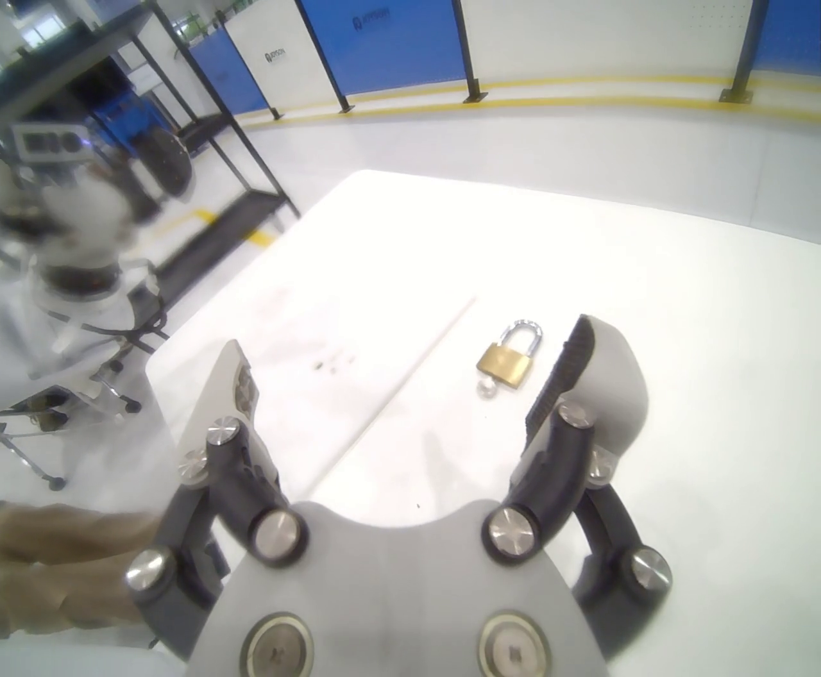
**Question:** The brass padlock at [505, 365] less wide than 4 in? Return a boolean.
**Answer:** true

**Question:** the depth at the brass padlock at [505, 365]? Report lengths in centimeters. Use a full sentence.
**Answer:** The z-distance from the camera to the brass padlock at [505, 365] is 30.9 cm.

